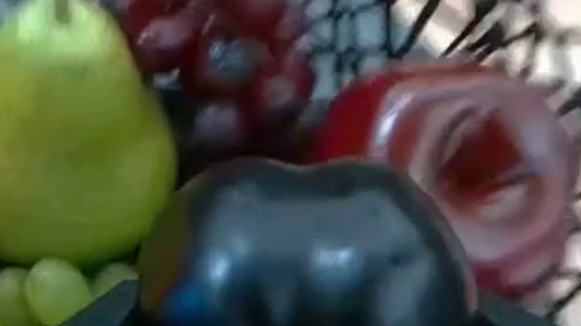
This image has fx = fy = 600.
> Is the point at <472, 299> less than 5 centimetres away from where the picture was taken? (yes/no)
No
> Is the point at <148, 63> less than 30 centimetres away from where the picture was taken? (yes/no)
Yes
> Is the point at <87, 152> less than 7.8 centimetres away from where the picture was taken? (yes/no)
No
> Is the point at <152, 91> less than 40 centimetres away from where the picture was taken? (yes/no)
Yes
